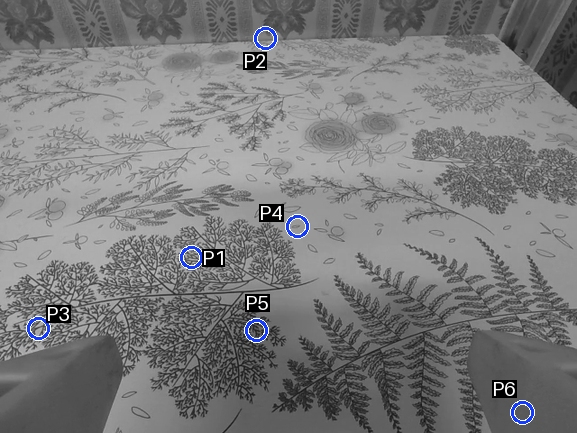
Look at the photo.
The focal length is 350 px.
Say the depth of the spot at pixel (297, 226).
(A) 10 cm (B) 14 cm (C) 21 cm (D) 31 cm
(C)

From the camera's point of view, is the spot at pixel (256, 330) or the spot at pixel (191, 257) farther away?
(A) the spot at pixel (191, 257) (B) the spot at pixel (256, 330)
(A)

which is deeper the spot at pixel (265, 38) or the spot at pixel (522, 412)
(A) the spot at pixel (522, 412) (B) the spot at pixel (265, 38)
(B)

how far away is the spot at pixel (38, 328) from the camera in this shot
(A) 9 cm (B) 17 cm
(B)

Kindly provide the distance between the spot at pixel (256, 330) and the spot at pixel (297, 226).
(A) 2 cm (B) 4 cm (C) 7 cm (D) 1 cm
(C)

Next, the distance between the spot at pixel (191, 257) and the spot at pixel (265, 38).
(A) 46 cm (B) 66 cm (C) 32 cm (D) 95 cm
(C)

